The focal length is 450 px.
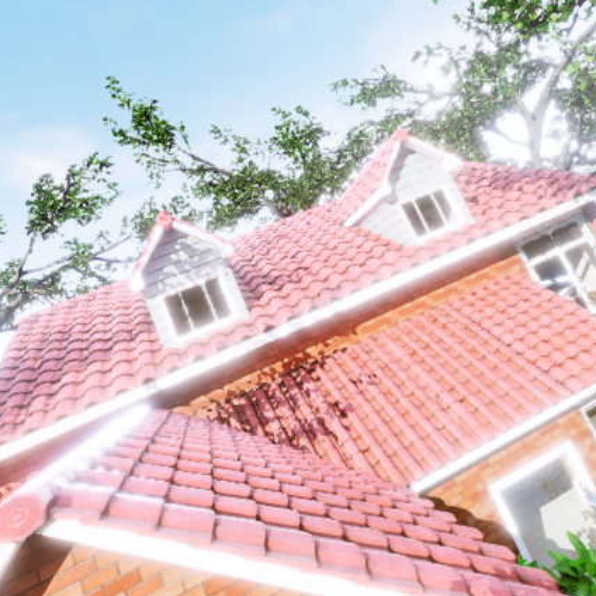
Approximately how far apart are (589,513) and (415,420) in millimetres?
4926

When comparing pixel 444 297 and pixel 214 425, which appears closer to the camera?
pixel 214 425

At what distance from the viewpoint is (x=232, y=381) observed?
9.56 m

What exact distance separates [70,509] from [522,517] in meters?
10.9

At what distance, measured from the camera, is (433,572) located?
3.72 m

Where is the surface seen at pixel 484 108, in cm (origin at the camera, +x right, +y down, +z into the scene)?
(783, -804, 1877)

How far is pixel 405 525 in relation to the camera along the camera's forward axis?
16.2 ft

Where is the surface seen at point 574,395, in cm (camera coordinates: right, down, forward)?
(473, 162, 839)

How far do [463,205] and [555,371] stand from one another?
173 inches

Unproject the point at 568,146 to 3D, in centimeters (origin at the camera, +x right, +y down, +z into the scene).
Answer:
(1393, -791, 2353)

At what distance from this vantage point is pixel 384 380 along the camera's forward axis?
9244 millimetres

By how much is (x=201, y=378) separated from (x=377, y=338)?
391 cm

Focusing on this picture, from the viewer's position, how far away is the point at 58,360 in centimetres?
1029

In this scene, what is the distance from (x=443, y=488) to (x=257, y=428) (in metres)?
3.32

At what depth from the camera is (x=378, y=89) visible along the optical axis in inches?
994

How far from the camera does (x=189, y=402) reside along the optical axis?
30.6 feet

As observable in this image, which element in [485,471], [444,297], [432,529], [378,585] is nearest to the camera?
[378,585]

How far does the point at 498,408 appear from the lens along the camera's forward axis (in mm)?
8386

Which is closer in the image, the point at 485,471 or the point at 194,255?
the point at 485,471

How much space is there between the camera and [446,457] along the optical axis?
784 centimetres

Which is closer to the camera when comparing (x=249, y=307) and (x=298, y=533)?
(x=298, y=533)

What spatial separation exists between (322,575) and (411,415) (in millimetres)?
5491

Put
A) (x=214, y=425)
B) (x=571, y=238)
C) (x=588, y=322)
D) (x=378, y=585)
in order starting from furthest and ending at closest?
(x=571, y=238) → (x=588, y=322) → (x=214, y=425) → (x=378, y=585)
